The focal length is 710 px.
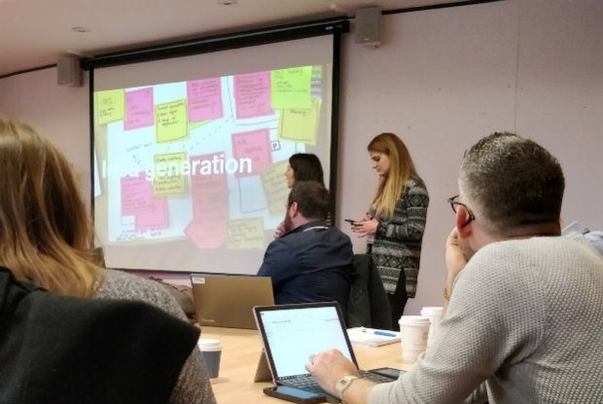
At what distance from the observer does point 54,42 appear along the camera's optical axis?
559 centimetres

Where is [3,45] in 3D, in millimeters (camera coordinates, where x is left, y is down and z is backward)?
(2369, -1244, -5633)

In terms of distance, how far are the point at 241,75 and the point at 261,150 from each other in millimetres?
586

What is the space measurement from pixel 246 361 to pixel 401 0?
3048mm

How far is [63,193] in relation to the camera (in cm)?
97

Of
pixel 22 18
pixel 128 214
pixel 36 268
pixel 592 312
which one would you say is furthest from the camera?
pixel 128 214

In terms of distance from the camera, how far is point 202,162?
546 cm

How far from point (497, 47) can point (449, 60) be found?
30 cm

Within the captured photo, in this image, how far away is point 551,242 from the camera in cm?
132

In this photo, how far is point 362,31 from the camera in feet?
15.0

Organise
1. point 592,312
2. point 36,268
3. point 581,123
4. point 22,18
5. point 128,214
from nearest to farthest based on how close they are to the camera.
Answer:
point 36,268 → point 592,312 → point 581,123 → point 22,18 → point 128,214

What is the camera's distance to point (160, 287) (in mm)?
1005

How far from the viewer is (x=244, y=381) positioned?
1.77 m

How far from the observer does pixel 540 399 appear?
1274mm

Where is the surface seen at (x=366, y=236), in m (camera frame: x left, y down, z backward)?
(-0.40, 0.21, -4.37)

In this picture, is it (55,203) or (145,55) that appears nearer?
(55,203)

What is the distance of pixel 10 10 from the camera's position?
4688mm

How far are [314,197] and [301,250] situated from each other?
12.1 inches

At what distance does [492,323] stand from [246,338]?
1259 mm

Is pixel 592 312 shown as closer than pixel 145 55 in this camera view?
Yes

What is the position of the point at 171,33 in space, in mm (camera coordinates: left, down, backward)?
(982, -1273, -5363)

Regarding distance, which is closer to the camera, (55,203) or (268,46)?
(55,203)

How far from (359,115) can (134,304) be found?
405 centimetres
